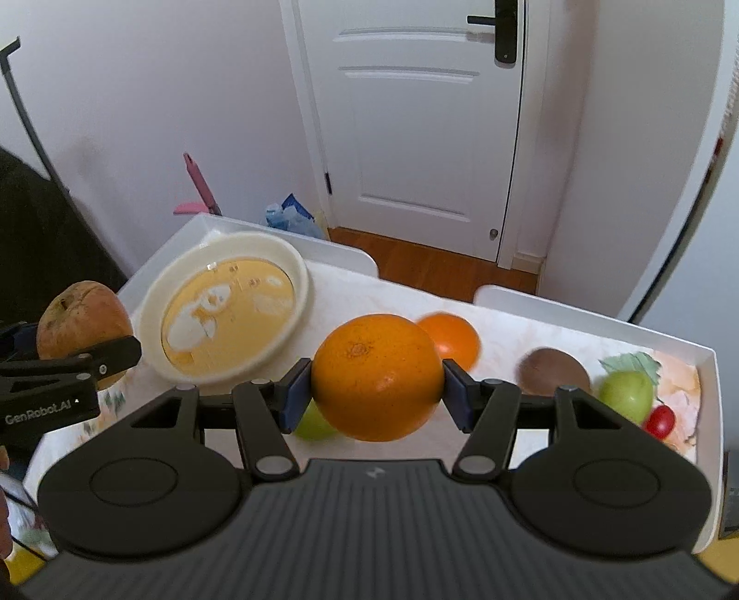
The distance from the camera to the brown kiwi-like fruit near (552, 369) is 24.1 cm.
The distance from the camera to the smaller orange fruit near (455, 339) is 25.7 cm.
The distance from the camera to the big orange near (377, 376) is 11.3 cm.
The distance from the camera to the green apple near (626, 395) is 20.4 cm.
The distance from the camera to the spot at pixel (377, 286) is 35.6 cm.
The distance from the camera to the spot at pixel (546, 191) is 105.5 cm.
